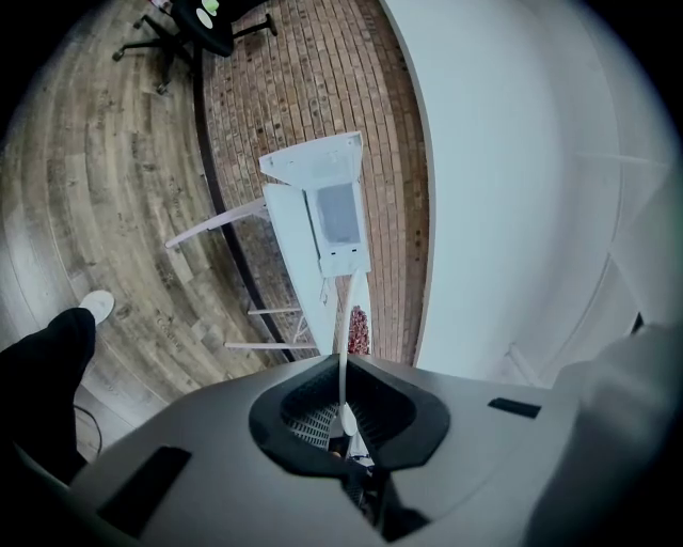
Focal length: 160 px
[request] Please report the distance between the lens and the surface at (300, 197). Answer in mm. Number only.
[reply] 634
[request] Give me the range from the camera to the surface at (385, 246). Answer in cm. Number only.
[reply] 105.4
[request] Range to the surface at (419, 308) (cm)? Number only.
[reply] 127.6
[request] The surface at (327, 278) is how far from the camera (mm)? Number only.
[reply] 896
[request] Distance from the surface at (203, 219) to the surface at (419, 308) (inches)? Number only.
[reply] 69.2
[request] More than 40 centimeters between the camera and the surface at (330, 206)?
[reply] Yes.
